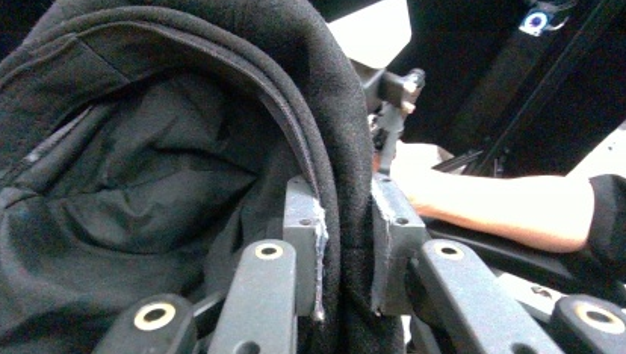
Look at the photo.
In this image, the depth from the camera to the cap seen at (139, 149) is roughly 16.1 cm.
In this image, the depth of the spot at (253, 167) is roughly 16.9 cm.
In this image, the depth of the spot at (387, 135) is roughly 22.5 cm.
